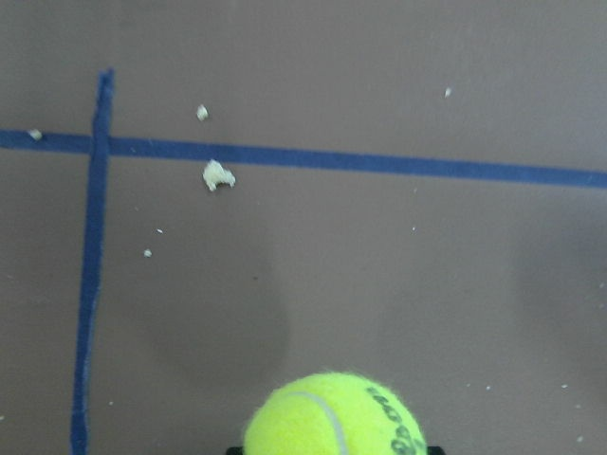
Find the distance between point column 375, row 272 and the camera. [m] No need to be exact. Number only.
0.24
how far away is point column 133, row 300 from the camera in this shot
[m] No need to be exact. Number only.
0.23
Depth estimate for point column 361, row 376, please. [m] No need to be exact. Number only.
0.24
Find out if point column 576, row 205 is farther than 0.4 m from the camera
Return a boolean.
false
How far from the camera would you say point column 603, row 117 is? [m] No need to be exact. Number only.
0.26
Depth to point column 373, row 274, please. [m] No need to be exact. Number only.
0.24
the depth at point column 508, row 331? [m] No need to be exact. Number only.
0.25
